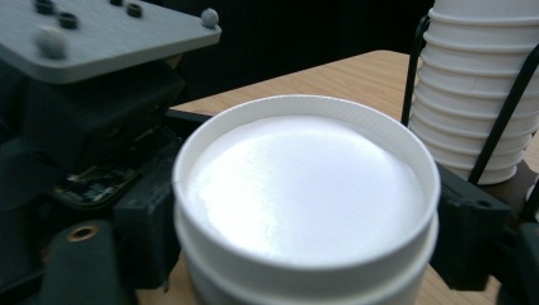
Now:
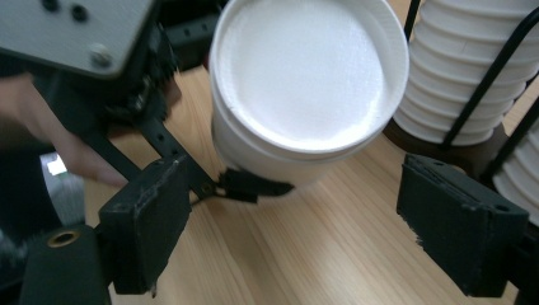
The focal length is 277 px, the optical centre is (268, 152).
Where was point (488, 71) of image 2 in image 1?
[504, 105]
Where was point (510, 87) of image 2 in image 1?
[529, 119]
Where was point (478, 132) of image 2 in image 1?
[504, 169]
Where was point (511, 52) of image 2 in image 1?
[525, 86]
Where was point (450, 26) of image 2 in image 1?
[456, 65]
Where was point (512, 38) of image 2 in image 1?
[523, 71]
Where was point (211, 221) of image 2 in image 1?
hidden
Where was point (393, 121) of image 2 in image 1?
hidden
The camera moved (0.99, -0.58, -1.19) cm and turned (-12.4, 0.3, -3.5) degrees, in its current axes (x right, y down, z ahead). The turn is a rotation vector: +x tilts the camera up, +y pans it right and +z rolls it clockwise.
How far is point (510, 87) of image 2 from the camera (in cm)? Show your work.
Same point in image 1: (529, 119)
Lens distortion: small
Without the rotation = (529, 119) rotated by (12.4, -0.3, 3.5) degrees = (541, 73)
Disparity in x = 541 - 510 = 31 px
Pixels from centre = 541 - 268 = 273 px
Depth = (focal length × move right - pixels from centre × move ahead) / disparity = (277 × 0.99 - 273 × (-1.19)) / 31 = (274.23 - (-324.87)) / 31 = 599.1 / 31 = 19.3 cm
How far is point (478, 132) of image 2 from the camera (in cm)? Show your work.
Same point in image 1: (504, 169)
Lens distortion: small
Without the rotation = (504, 169) rotated by (12.4, -0.3, 3.5) degrees = (503, 123)
Disparity in x = 503 - 478 = 25 px
Pixels from centre = 503 - 268 = 235 px
Depth = (focal length × move right - pixels from centre × move ahead) / disparity = (277 × 0.99 - 235 × (-1.19)) / 25 = (274.23 - (-279.65)) / 25 = 553.88 / 25 = 22.2 cm
